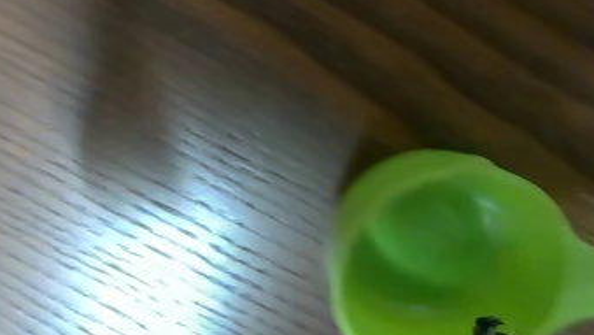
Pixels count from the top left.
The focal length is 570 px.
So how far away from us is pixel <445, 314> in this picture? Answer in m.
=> ~0.131 metres
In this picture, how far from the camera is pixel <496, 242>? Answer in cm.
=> ~12.7 centimetres
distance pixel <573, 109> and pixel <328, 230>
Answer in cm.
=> ~5.7 centimetres
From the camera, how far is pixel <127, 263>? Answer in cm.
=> ~13.5 centimetres
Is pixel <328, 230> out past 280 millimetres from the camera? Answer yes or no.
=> no
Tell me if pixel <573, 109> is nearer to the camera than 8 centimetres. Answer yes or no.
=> no
